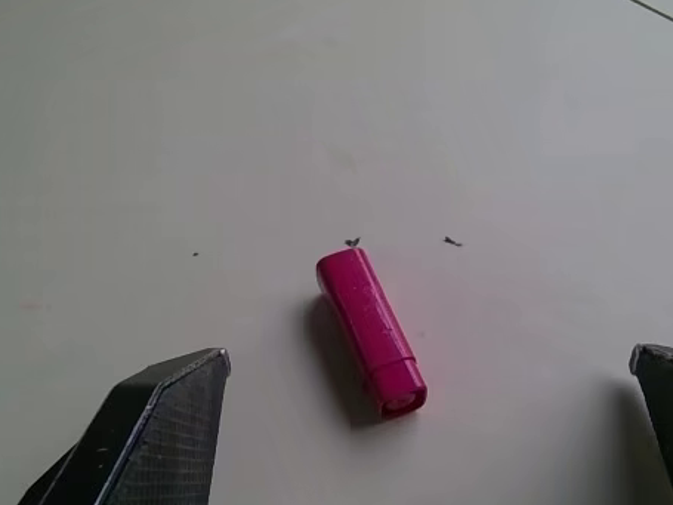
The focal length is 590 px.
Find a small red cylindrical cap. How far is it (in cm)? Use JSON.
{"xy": [348, 282], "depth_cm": 10.8}
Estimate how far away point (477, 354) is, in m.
0.11
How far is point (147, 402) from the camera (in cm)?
7.1
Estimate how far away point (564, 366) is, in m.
0.11
